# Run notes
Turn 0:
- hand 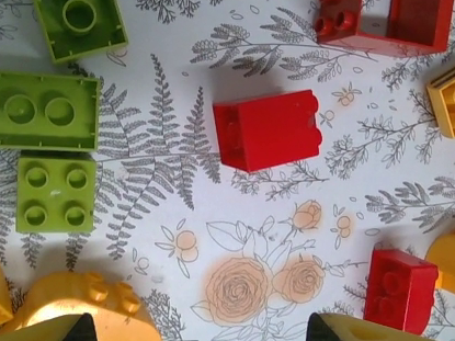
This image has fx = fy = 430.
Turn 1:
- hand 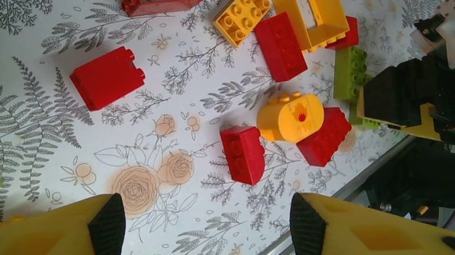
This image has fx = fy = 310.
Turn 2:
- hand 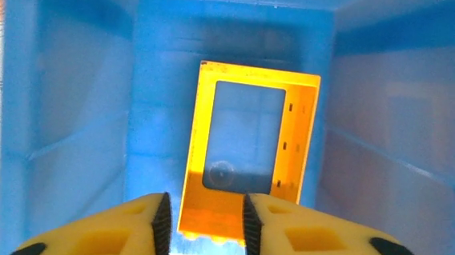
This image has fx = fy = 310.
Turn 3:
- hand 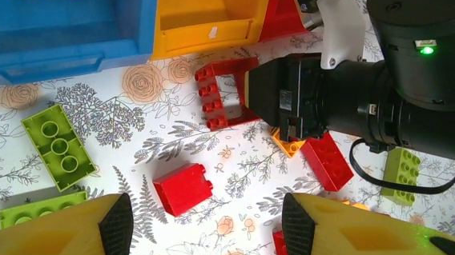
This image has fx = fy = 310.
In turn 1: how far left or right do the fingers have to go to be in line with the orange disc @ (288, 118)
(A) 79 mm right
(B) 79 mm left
A
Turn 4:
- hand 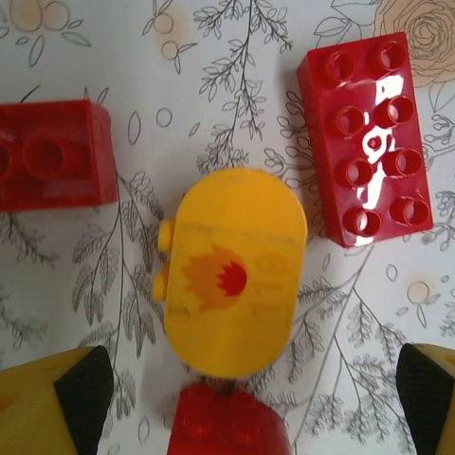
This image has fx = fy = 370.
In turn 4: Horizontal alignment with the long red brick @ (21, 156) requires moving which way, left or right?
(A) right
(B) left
B
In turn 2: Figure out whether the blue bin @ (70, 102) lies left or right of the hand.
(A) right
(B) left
B
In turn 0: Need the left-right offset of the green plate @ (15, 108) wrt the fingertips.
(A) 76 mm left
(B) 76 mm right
A
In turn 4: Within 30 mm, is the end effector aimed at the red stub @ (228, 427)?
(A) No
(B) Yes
A
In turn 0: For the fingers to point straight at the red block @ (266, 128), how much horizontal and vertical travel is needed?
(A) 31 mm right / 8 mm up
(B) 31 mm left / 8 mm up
A
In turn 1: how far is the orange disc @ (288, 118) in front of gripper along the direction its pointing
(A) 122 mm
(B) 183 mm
B
